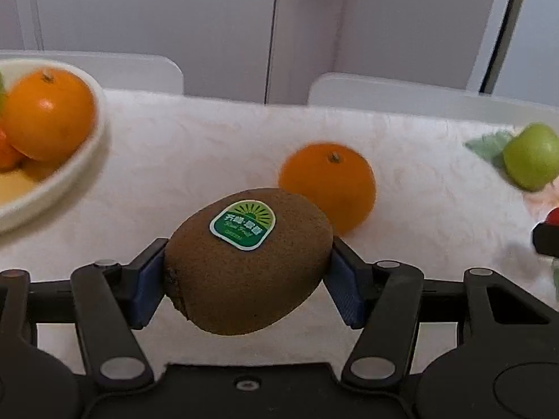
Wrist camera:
which nearer the white bowl vs the kiwi = the kiwi
the kiwi est. width = 2 inches
